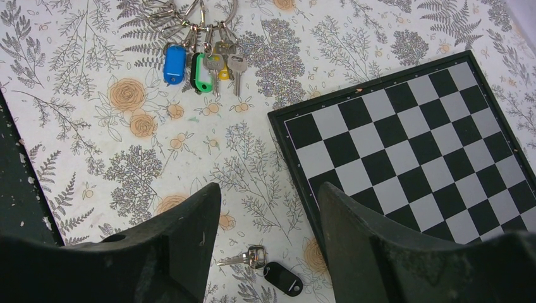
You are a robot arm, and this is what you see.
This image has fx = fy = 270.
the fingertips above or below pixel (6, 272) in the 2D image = above
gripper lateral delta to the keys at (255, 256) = 1.6 cm to the left
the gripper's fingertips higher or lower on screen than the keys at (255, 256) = higher
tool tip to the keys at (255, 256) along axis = 2.4 cm
